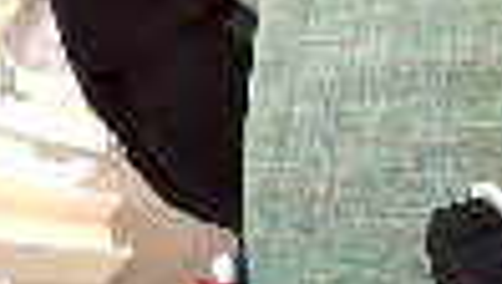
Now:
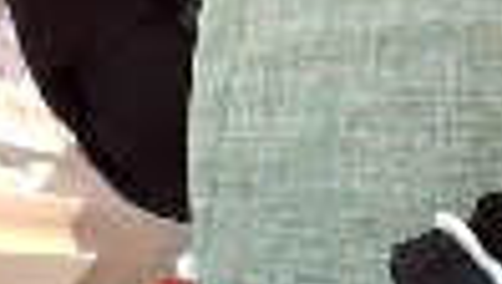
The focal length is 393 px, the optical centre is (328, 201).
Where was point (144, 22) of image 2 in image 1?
[188, 28]
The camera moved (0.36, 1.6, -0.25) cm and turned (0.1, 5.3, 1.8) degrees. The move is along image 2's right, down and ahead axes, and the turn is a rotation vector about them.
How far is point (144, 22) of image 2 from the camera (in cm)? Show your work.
In image 1: (188, 28)
Lens distortion: too large to triangulate
Depth ~ 40.0 cm
